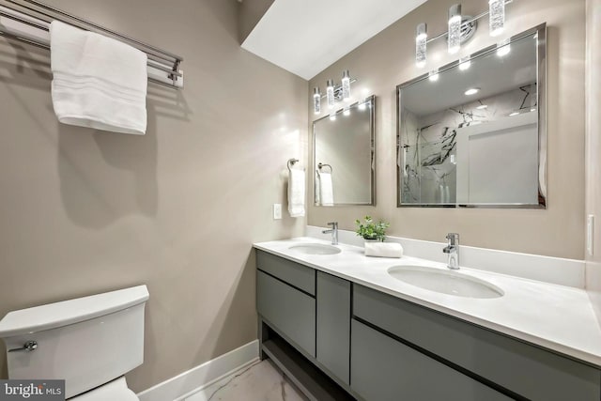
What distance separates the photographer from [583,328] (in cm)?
56

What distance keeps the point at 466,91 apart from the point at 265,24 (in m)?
1.26

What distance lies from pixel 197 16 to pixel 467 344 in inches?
83.6

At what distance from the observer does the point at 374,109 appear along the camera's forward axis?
1.51m

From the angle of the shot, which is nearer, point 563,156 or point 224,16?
point 563,156

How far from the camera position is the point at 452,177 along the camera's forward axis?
1.15m

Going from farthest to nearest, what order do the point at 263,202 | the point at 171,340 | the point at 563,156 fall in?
the point at 263,202 > the point at 171,340 > the point at 563,156

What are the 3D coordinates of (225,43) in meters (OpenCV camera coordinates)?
(-0.52, -1.10, 1.52)

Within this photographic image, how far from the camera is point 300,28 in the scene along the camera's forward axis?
1.44 metres

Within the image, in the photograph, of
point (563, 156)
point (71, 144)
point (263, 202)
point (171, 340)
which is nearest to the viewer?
point (563, 156)

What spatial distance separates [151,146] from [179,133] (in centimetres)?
17

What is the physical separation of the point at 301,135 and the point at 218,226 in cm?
109

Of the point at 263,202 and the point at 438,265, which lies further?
the point at 263,202

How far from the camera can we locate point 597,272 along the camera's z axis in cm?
64

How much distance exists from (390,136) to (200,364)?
6.32ft

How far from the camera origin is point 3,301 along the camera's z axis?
35.2 inches

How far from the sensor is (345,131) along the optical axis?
1733 millimetres

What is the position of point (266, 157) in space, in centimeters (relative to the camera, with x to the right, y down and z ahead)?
(-27, -34, 173)

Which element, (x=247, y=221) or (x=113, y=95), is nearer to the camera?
(x=113, y=95)

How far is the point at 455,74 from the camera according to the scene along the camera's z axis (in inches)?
44.6

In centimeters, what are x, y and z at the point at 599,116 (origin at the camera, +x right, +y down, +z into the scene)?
(88, -25, 64)

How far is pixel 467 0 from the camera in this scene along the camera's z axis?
1.09 meters

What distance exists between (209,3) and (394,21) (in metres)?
1.22
